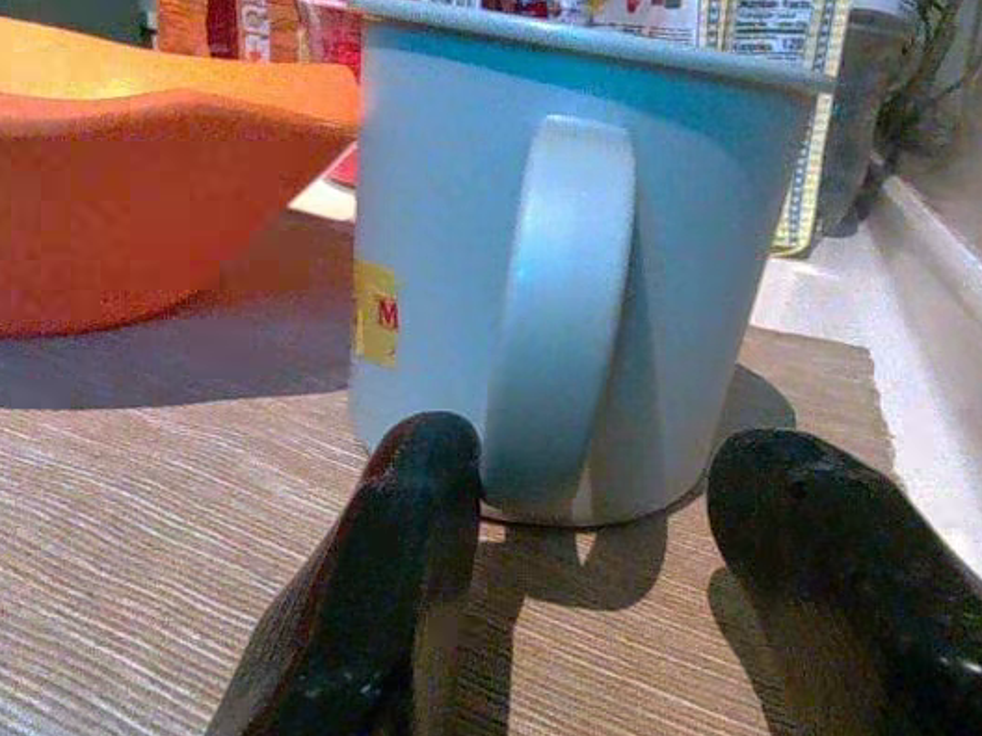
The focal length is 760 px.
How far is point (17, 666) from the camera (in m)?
0.09
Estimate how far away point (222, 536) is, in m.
0.12
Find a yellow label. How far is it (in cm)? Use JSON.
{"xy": [374, 287], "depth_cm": 12.6}
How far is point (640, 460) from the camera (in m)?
0.13
